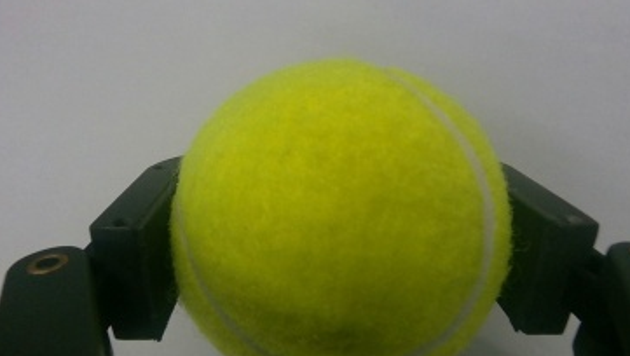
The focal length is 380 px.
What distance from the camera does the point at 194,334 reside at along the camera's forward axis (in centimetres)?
12.9

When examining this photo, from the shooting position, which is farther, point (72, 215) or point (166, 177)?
point (72, 215)

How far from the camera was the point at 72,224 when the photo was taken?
0.497 ft

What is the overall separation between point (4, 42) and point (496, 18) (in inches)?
9.63

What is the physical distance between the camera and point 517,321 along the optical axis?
0.080 metres

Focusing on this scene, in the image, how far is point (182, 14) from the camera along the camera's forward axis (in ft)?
0.606

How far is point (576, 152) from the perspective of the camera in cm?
13.2

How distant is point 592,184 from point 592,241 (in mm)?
69

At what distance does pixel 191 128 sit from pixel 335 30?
7.5 cm

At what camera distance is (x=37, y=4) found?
205 mm

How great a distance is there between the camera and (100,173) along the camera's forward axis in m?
0.158

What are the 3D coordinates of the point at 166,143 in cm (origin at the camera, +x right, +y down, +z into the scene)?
(-6.3, -1.4, 15.9)

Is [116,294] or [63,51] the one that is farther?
[63,51]

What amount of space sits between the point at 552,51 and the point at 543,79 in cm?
1.3

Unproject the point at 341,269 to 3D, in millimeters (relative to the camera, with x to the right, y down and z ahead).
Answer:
(4, 16, 64)

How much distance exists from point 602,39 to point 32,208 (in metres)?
0.237

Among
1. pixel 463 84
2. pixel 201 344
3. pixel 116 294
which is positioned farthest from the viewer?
pixel 463 84

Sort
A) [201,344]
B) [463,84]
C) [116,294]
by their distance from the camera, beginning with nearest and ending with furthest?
1. [116,294]
2. [201,344]
3. [463,84]

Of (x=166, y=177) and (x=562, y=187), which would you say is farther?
(x=562, y=187)

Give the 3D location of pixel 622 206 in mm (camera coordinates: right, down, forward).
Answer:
(97, 9, 123)

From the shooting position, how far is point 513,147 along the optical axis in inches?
5.35

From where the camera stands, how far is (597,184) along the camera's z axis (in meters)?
0.127

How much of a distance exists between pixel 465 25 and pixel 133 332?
0.158 metres
